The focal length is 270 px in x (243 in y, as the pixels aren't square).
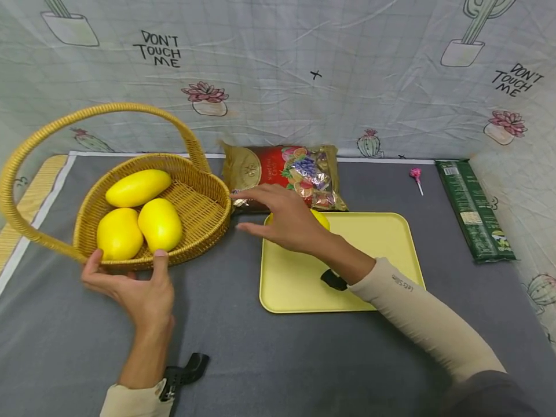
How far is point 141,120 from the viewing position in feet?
2.018

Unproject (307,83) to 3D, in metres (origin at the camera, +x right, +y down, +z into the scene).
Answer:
(0.057, -0.269, 0.527)

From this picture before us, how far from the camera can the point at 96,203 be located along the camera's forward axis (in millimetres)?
547

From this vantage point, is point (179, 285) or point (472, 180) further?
point (472, 180)

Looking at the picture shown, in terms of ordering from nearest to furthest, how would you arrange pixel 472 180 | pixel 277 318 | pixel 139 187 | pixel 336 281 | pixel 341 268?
pixel 341 268, pixel 336 281, pixel 277 318, pixel 139 187, pixel 472 180

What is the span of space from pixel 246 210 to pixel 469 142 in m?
0.559

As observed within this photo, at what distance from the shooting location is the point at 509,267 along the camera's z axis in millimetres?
499

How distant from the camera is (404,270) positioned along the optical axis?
1.640 feet

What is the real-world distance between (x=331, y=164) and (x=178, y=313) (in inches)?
17.61

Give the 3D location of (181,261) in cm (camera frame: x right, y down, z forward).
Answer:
(-17.4, 10.7, 52.4)

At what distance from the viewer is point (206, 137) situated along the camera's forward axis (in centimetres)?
65.8

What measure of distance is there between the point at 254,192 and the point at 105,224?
29.0 cm

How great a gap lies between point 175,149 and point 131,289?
0.382m

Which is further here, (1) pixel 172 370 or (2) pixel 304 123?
(2) pixel 304 123

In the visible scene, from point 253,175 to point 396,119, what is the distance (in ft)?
1.142

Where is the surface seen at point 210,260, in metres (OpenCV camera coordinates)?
(-0.126, 0.108, 0.533)

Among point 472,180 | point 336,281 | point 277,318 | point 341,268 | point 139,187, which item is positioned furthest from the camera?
point 472,180

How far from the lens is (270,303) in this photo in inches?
18.85

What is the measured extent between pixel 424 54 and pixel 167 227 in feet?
1.878

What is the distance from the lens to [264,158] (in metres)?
0.619

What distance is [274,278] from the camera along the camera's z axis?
0.503 metres

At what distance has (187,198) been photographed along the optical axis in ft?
2.009

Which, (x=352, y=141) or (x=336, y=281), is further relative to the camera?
(x=352, y=141)
